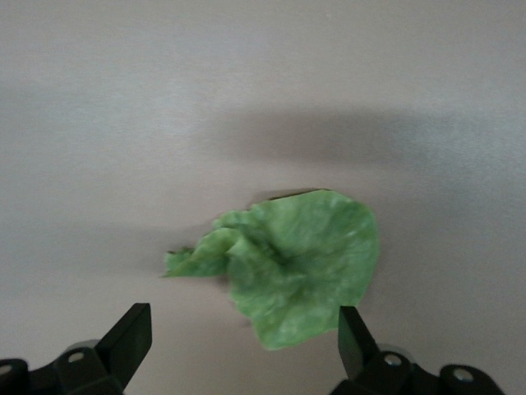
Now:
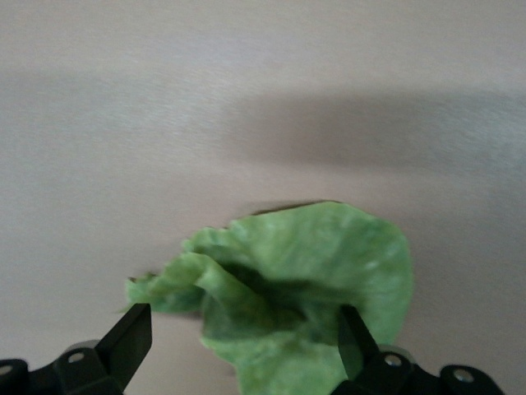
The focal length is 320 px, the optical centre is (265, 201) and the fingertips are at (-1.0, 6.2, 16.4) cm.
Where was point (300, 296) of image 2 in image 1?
[302, 259]
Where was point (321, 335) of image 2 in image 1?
[317, 286]
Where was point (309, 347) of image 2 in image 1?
[309, 294]
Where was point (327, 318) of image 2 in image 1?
[321, 273]
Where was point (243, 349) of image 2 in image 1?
[259, 303]
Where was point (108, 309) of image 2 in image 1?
[149, 278]
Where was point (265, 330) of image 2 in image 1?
[277, 285]
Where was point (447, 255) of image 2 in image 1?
[401, 225]
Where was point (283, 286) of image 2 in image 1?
[290, 251]
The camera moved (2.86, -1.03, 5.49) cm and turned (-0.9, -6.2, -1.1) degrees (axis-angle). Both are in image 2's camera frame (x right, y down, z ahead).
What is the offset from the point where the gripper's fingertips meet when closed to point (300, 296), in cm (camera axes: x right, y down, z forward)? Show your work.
Match in image 1: (302, 259)
Lens distortion: small
Corrected for the turn = (302, 259) rotated by (0.9, 6.2, 1.1) degrees = (336, 256)
Parallax in y = 256 - 296 = -40 px
Pixels from centre = 256 - 201 = 55 px
Depth = (focal length × move down - pixels from centre × move ahead) / parallax = (320 × (-1.03) - 55 × 5.49) / (-40) = (-329.6 - 301.95) / (-40) = -631.55 / (-40) = 15.8 cm
Right of the camera = (x - centre x) × depth / focal length = (300 - 265) × 15.8 / 320 = 1.7 cm
Down from the camera = (y - centre y) × depth / focal length = (296 - 201) × 15.8 / 320 = 4.7 cm
Offset = (right, down, depth) - fingertips = (1.7, 4.7, 15.8) - (-1.0, 6.2, 16.4) = (2.7, -1.5, -0.6) cm
If I closed now, would that point be between the fingertips? maybe
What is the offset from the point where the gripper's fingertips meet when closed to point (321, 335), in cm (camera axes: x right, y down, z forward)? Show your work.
Match in image 1: (317, 286)
Lens distortion: small
Corrected for the turn = (317, 286) rotated by (0.9, 6.2, 1.1) degrees = (351, 284)
Parallax in y = 284 - 335 = -51 px
Pixels from centre = 284 - 201 = 83 px
Depth = (focal length × move down - pixels from centre × move ahead) / parallax = (320 × (-1.03) - 83 × 5.49) / (-51) = (-329.6 - 455.67) / (-51) = -785.27 / (-51) = 15.4 cm
Right of the camera = (x - centre x) × depth / focal length = (321 - 265) × 15.4 / 320 = 2.7 cm
Down from the camera = (y - centre y) × depth / focal length = (335 - 201) × 15.4 / 320 = 6.4 cm
Offset = (right, down, depth) - fingertips = (2.7, 6.4, 15.4) - (-1.0, 6.2, 16.4) = (3.7, 0.2, -1.0) cm
If I closed now, would that point be between the fingertips? maybe
